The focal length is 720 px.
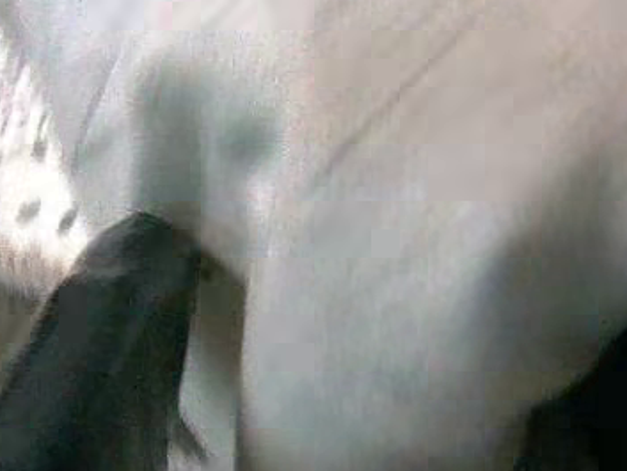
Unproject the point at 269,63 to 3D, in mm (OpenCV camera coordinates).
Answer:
(-4, -17, 70)

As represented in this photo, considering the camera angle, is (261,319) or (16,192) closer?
(261,319)

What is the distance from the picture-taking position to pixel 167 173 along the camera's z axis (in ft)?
0.291

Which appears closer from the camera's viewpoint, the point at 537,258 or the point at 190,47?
the point at 537,258

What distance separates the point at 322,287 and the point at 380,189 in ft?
0.037

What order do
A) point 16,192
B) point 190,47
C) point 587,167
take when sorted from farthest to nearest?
point 16,192
point 190,47
point 587,167

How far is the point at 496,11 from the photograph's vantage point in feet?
0.196

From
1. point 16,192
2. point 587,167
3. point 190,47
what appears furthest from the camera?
point 16,192

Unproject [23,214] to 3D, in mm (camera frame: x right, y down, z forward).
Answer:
(-93, -7, 234)

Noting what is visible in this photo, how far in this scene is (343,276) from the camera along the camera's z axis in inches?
2.61

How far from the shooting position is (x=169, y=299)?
0.078 m

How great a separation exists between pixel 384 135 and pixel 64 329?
34 mm

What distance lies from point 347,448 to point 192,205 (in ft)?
0.114

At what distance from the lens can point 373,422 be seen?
69 millimetres

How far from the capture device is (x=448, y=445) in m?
0.068

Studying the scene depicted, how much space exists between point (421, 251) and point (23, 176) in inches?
8.26

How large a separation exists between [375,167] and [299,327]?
18 millimetres

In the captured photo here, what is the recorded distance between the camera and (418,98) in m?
0.062

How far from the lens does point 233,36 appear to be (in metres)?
0.074

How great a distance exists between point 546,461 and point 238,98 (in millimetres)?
50

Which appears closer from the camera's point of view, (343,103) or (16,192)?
(343,103)

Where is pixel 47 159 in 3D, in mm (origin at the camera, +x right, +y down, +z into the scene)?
(-89, -26, 242)

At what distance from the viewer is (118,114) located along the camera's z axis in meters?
0.090
